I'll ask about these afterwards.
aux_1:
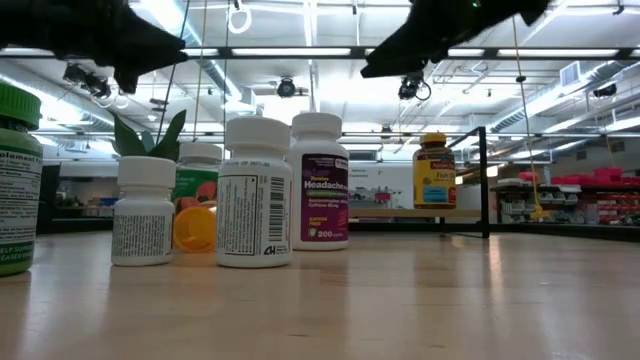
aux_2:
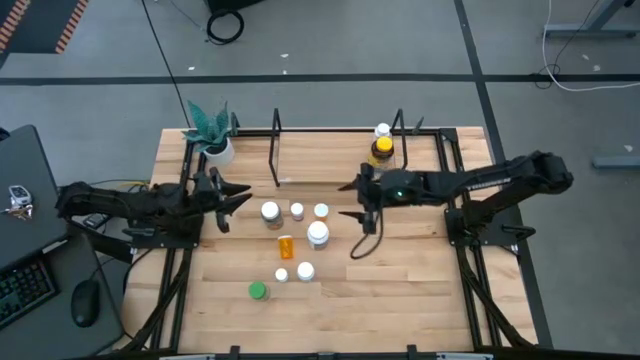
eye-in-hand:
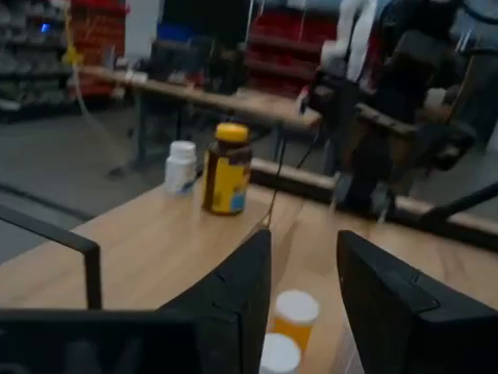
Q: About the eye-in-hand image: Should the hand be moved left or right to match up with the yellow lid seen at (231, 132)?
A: left
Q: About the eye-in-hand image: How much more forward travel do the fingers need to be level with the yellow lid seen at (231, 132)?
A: roughly 41.1 cm
